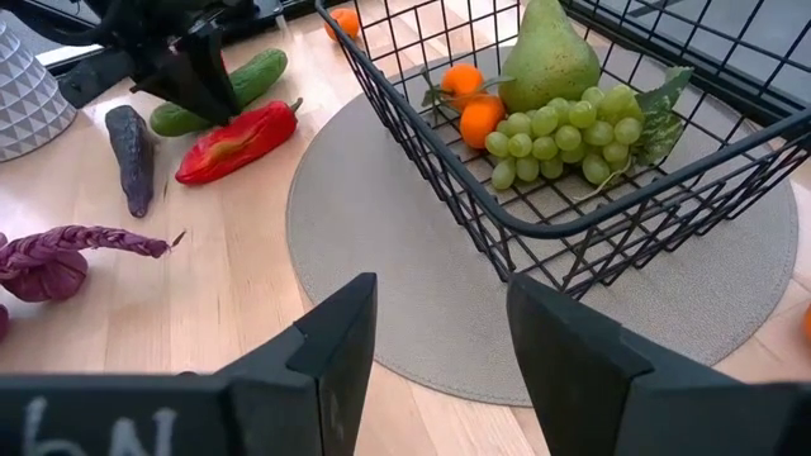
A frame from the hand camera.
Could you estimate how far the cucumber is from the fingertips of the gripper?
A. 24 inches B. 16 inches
B
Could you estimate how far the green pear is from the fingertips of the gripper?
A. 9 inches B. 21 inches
A
